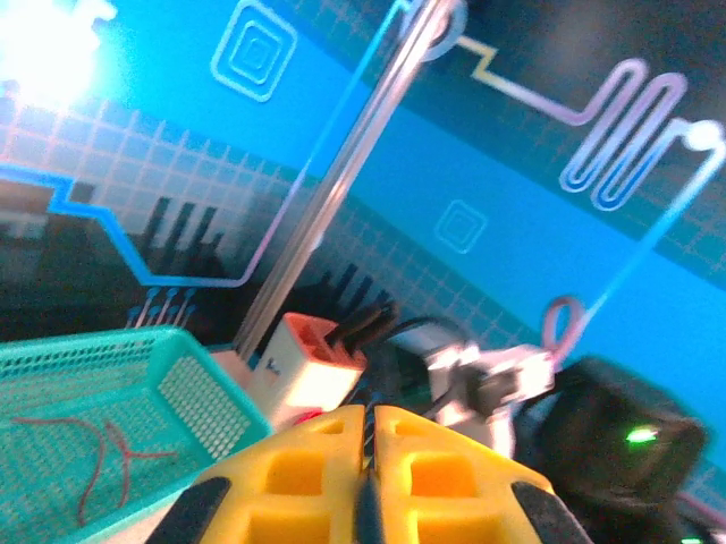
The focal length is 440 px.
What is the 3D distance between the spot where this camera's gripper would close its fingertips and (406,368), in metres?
0.128

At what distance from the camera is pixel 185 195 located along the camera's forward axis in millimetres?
662

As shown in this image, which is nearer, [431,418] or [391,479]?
[391,479]

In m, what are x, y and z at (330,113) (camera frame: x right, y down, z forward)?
(-0.057, -0.277, 0.774)

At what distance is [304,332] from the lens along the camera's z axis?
747mm

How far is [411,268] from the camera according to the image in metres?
0.796

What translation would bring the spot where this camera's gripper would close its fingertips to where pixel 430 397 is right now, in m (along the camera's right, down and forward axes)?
(0.031, 0.025, 0.115)

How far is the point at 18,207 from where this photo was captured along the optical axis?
509 millimetres

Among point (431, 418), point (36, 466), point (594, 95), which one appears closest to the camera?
point (431, 418)

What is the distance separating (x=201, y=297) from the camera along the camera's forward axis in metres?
0.820

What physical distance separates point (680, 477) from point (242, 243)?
71.8 centimetres

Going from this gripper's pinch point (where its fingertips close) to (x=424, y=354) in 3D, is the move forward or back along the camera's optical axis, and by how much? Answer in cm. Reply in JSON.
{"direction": "forward", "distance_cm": 11.0}

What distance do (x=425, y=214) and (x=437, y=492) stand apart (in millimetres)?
730

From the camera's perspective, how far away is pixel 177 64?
1.780ft

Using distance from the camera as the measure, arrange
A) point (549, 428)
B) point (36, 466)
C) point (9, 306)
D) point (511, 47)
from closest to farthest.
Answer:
point (549, 428) < point (36, 466) < point (9, 306) < point (511, 47)

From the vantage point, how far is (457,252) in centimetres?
75.1

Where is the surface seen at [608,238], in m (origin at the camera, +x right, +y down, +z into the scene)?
(0.355, -0.047, 0.634)

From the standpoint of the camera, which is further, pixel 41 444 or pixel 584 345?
pixel 584 345

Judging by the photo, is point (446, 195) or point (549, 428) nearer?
point (549, 428)

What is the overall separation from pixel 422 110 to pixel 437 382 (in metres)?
0.683

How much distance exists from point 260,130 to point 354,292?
1.123 feet

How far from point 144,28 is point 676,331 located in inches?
30.09

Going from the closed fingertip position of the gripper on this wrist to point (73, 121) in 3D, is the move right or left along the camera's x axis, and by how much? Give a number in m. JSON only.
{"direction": "left", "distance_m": 0.331}

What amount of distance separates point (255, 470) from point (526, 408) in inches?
8.65

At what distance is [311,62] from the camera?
2.238 feet

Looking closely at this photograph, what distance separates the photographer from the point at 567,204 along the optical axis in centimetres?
66.3

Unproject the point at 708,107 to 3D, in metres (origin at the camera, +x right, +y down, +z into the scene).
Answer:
(0.456, -0.217, 0.577)
